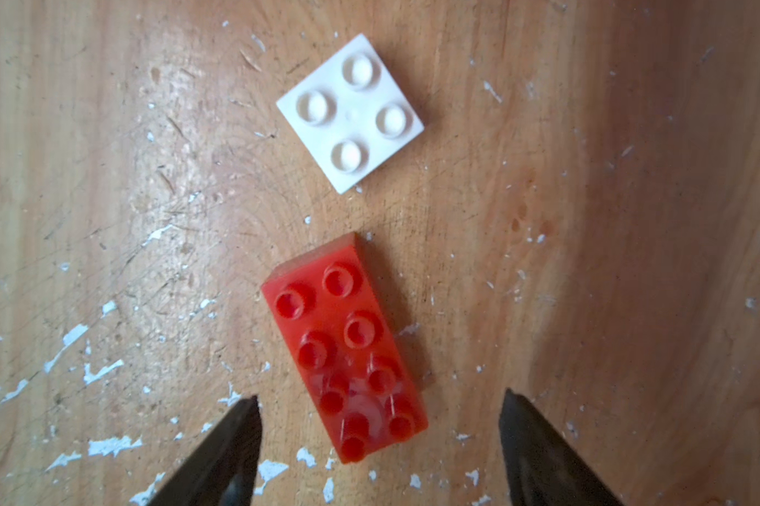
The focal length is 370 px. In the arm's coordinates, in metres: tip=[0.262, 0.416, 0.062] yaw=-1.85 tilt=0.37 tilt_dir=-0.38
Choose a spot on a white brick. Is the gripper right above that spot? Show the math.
White brick: pixel (349, 111)
Spot straight below the gripper: (381, 373)
Error right in the picture ≈ -0.010 m
Error up in the picture ≈ 0.075 m
Picture right, in the arm's axes = (cos(yaw), sin(yaw)) = (cos(-1.85), sin(-1.85)) = (-0.276, -0.961)
Picture up, in the arm's axes = (-sin(yaw), cos(yaw)) = (0.961, -0.276)
Move = error right × picture right + error up × picture up = -0.010 × (-0.276, -0.961) + 0.075 × (0.961, -0.276) = (0.075, -0.011) m
New position = tip + move = (0.262, 0.416) + (0.075, -0.011) = (0.337, 0.405) m
Distance to move = √(0.075² + (-0.011)²) = 0.076 m
Lined up (within 0.02 m)? 0.076 ≥ 0.02, so no
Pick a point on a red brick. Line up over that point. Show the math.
Red brick: pixel (344, 348)
Spot straight below the gripper: (381, 373)
Error right in the picture ≈ -0.012 m
Error up in the picture ≈ 0.006 m
Picture right, in the arm's axes = (cos(yaw), sin(yaw)) = (cos(-1.85), sin(-1.85)) = (-0.276, -0.961)
Picture up, in the arm's axes = (-sin(yaw), cos(yaw)) = (0.961, -0.276)
Move = error right × picture right + error up × picture up = -0.012 × (-0.276, -0.961) + 0.006 × (0.961, -0.276) = (0.009, 0.010) m
New position = tip + move = (0.262, 0.416) + (0.009, 0.010) = (0.271, 0.426) m
Distance to move = √(0.009² + 0.010²) = 0.013 m
Lined up before moving (within 0.02 m)? 0.013 < 0.02, so yes
